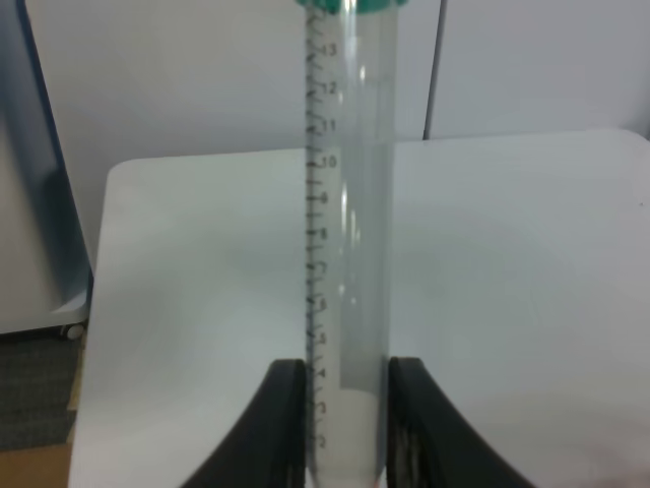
Question: Of the surface at (x=114, y=246) and the surface at (x=185, y=146), which has the smaller depth?
Answer: the surface at (x=114, y=246)

Question: Of the surface at (x=450, y=269) and the surface at (x=85, y=117), which sits deeper in the scene?
Answer: the surface at (x=85, y=117)

Question: From where this photo was taken, how far away is the surface at (x=269, y=205)?
Answer: 55.4 cm

